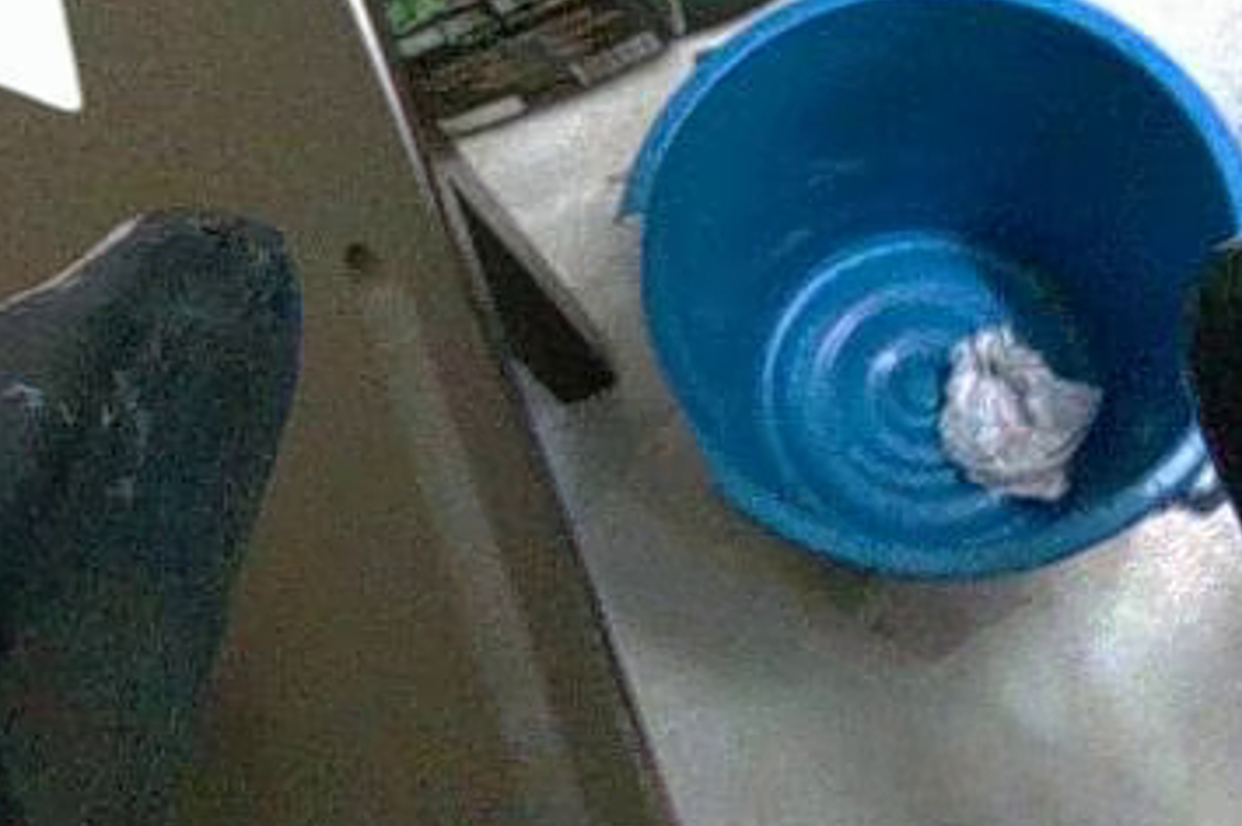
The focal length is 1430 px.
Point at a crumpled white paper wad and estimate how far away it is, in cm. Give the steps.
Location: (1023, 407)
Edges: (985, 487), (1034, 348)
Apparent size = sqrt((1034 - 985)**2 + (487 - 348)**2) = 147 px
Actual size ~ 8.2 cm
Distance = focal length * actual size / apparent size = 1430 * 8.2 / 147 = 79.8 cm
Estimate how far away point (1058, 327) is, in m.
0.797
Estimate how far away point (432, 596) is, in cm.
23.6
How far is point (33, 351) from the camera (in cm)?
7.1
